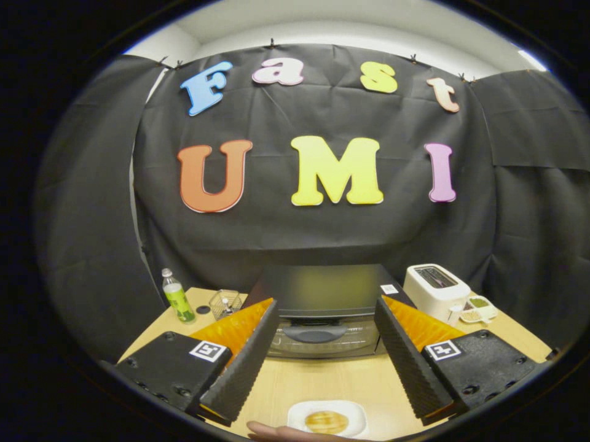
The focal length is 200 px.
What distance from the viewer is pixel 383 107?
2.117 ft

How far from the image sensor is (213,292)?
72.5 centimetres

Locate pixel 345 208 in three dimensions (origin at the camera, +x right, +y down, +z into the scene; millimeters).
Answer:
(178, -52, 697)

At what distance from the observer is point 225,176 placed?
0.71 m

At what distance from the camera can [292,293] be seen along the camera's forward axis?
0.39m

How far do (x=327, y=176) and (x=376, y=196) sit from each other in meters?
0.20

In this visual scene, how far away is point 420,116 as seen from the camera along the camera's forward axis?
2.083 feet

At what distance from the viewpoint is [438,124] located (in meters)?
0.64

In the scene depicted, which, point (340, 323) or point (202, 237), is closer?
point (340, 323)

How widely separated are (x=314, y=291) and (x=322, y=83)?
33.80 inches

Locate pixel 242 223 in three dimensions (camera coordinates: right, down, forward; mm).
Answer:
(-192, 8, 718)

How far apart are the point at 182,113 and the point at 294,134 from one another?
21.80 inches

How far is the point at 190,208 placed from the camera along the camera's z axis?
28.32 inches

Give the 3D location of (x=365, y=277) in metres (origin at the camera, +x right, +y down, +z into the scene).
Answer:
(0.161, 0.150, 0.428)

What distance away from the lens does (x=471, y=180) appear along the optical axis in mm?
652

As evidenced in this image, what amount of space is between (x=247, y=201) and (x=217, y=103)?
1.714 ft

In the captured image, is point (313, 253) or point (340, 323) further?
point (313, 253)

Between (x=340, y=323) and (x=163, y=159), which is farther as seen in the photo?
(x=163, y=159)

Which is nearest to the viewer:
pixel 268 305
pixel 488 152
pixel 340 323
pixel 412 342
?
pixel 412 342

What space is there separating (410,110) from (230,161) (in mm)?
778

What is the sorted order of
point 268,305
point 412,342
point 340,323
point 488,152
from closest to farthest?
point 412,342 < point 268,305 < point 340,323 < point 488,152

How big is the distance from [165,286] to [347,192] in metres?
0.70

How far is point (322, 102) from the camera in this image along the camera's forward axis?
65.6 cm
